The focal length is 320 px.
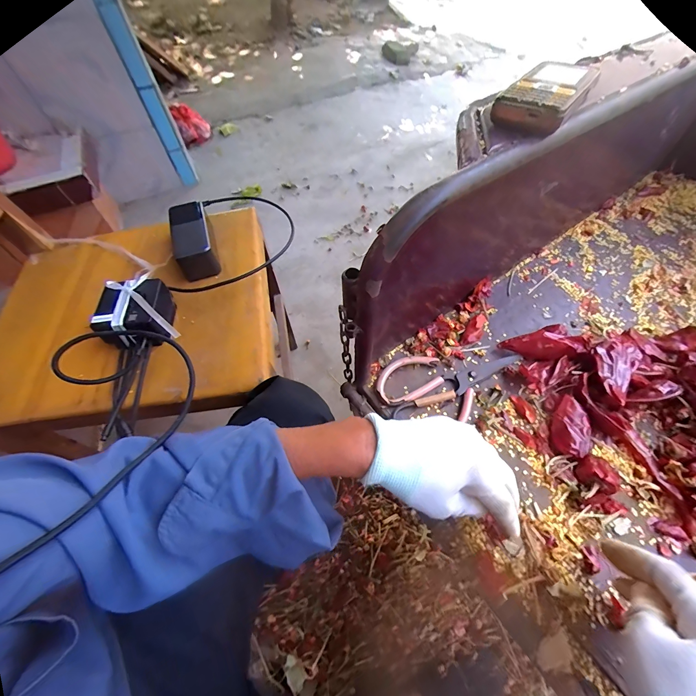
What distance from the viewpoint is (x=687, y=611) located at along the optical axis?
19.3cm

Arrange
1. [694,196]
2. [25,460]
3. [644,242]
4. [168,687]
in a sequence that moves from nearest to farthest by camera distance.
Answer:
[25,460], [168,687], [644,242], [694,196]

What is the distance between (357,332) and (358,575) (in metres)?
0.465

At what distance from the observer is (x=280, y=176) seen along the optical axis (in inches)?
60.21

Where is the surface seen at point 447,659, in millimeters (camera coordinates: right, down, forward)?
(161, 507, 522)

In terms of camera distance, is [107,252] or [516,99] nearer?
[516,99]

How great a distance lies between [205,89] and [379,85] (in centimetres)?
98.0

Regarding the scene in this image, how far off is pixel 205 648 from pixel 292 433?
269mm

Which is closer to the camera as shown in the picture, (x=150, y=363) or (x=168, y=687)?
(x=168, y=687)

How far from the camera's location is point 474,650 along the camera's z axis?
1.764 feet

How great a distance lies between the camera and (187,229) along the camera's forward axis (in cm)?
49.4

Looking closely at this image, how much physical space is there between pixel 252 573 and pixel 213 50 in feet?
8.750

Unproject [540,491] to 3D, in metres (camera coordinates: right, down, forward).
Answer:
(0.198, 0.147, 0.329)

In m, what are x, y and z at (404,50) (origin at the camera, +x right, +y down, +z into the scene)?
(0.346, -1.826, 1.969)

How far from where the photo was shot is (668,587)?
208mm

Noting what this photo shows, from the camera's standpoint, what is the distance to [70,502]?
0.230m

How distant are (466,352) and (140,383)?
0.421 m

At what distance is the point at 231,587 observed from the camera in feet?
1.252

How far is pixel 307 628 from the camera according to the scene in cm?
54.7

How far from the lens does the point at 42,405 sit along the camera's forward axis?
400 millimetres

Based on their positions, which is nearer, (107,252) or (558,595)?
(558,595)

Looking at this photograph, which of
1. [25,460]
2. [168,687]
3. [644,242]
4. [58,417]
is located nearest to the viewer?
[25,460]

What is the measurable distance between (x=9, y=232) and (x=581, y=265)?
3.077 ft
